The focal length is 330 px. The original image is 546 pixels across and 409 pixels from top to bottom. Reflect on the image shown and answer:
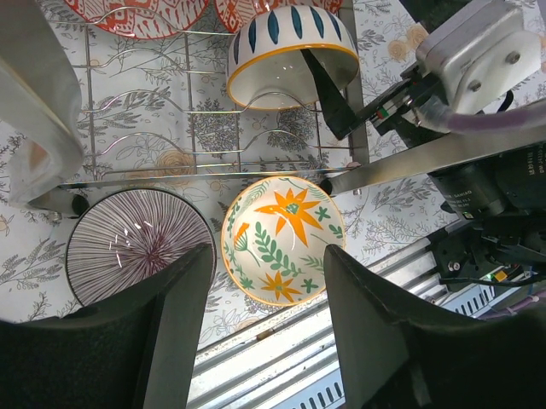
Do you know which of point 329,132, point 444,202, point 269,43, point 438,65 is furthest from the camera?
point 444,202

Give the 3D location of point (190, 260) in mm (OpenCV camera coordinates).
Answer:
(-30, 18, 119)

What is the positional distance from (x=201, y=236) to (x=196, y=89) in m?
0.16

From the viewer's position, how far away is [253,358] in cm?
35.0

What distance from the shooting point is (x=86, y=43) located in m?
0.32

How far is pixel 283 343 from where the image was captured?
14.19 inches

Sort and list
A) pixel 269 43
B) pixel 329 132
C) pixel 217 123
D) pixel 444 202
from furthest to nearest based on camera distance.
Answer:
1. pixel 444 202
2. pixel 329 132
3. pixel 217 123
4. pixel 269 43

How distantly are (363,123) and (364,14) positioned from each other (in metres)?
0.27

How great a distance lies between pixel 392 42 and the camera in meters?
0.42

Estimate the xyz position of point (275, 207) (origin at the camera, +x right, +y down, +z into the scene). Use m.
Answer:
(0.000, -0.002, 0.354)

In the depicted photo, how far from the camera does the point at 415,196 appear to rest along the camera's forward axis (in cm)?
42.1

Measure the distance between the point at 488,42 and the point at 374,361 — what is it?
0.15 metres

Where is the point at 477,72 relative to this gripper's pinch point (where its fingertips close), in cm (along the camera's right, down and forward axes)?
(10.1, -8.4, 0.8)

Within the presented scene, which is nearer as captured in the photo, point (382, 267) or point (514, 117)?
point (514, 117)

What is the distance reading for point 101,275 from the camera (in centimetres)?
27.8

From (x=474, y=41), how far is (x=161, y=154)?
27.8cm

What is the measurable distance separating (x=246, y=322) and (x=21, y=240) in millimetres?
226

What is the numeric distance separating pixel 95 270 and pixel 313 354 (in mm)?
242

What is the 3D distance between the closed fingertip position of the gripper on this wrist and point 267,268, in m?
0.20

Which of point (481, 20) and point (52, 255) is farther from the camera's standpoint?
point (52, 255)

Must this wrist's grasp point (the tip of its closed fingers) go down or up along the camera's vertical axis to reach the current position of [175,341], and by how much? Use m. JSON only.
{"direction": "down", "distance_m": 0.019}

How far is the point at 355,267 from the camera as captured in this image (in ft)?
0.36

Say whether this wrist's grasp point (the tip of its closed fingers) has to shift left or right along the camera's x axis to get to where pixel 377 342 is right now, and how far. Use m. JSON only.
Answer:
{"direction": "right", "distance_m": 0.028}

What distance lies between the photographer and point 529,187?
212mm

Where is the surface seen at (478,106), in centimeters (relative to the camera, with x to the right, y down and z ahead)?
(10.8, -5.4, 17.4)

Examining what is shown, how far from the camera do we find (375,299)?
0.281 ft

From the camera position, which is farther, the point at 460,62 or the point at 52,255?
the point at 52,255
